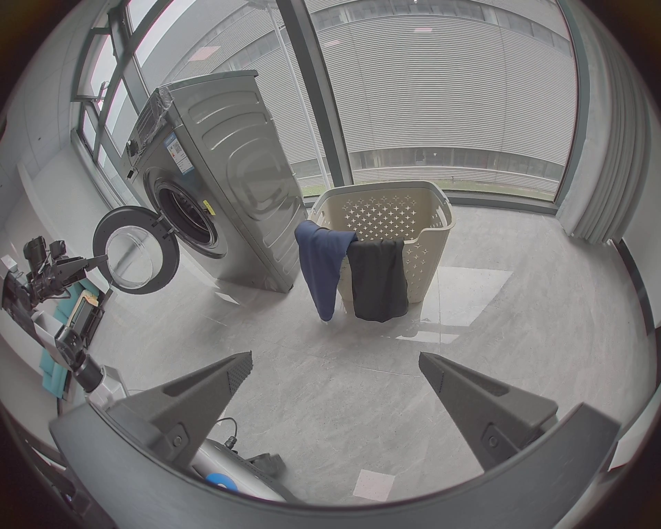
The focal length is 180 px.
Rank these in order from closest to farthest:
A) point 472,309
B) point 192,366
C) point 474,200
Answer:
point 472,309, point 192,366, point 474,200

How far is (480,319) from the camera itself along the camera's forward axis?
493 millimetres

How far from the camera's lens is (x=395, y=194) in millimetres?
549

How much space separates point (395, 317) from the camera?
0.59 metres

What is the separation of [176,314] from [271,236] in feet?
2.99

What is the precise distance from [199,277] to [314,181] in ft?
3.40

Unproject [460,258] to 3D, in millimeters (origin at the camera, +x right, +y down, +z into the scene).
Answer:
(558, -26, 675)

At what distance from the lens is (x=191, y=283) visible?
1.06 m

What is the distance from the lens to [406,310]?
0.50 meters

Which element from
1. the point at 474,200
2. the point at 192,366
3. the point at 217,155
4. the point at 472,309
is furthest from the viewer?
the point at 474,200

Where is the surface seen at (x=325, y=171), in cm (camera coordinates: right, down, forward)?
(-3.6, -57.9, 104.0)

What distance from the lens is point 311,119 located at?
798 millimetres

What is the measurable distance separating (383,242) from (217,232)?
1.824 feet

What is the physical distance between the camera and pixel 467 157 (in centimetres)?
73.6

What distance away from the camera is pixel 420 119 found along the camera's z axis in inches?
26.89

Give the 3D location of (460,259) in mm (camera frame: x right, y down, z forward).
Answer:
(553, -19, 669)

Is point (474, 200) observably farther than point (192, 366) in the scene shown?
Yes

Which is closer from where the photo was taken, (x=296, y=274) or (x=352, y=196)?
(x=352, y=196)

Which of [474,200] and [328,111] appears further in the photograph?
[474,200]

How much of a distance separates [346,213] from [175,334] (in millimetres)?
1137

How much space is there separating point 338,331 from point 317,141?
0.98m

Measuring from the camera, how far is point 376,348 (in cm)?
54.5

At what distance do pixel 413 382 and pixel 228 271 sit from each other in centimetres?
88.3
